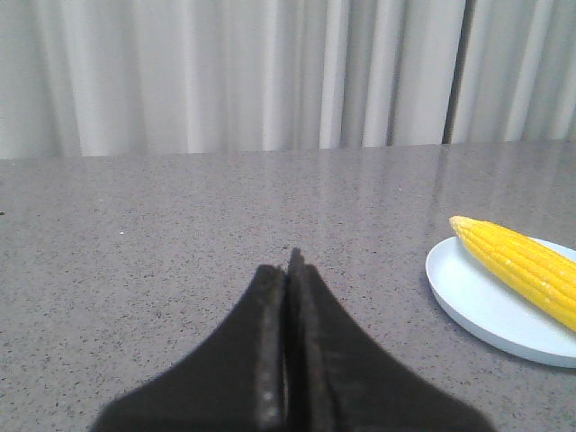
What is the depth value of the surface at [472, 31]? Answer in mm.
780 mm
What is the depth value of the surface at [20, 271]? Answer in mm.
439 mm
What is the depth value of the surface at [274, 409]? Answer in mm.
61 mm
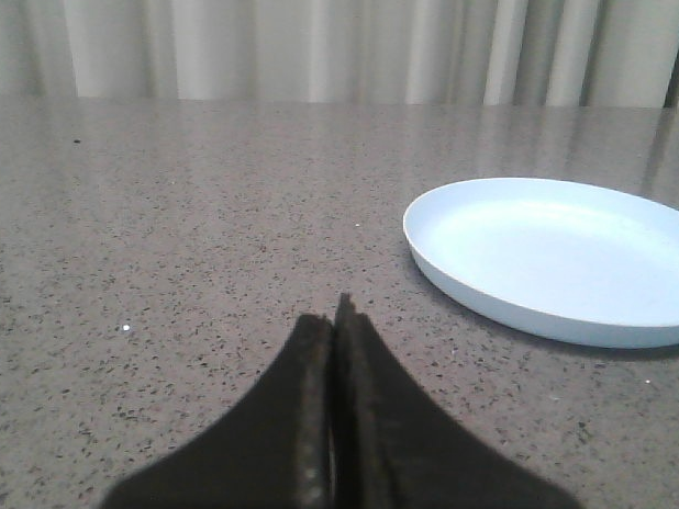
What is the depth value of the surface at [15, 201]? Answer in mm.
392 mm
What is the depth value of the surface at [10, 25]? Answer in mm.
681 mm
What is the depth value of the surface at [281, 238]? Answer in mm.
345 mm
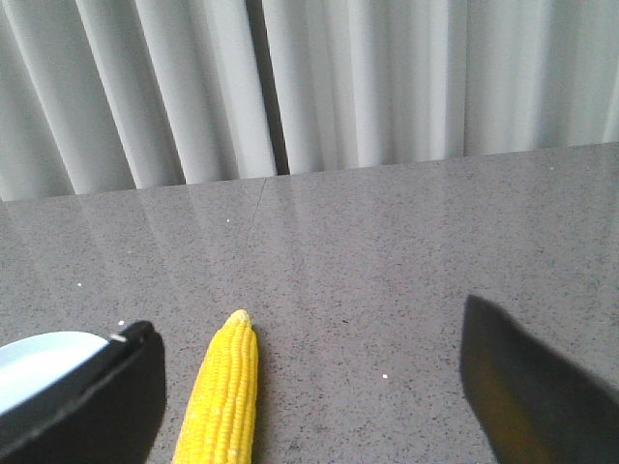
What is the depth value of the surface at [558, 59]? Answer in mm.
680 mm
What is the depth value of the surface at [292, 157]? Answer in mm.
773 mm
What is the depth value of the surface at [577, 59]? Answer in mm.
683 mm
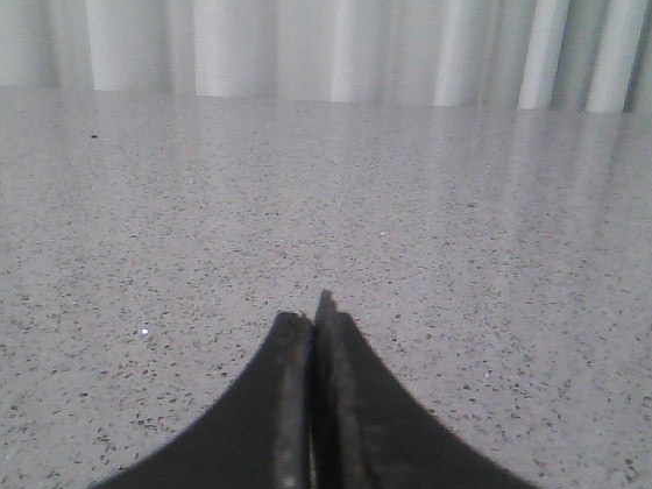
What is the depth value of the surface at [27, 333]? Answer in mm.
259 mm
What is the depth value of the surface at [510, 446]? Answer in mm.
209 mm
What is the depth value of the surface at [427, 56]? Answer in mm.
710 mm
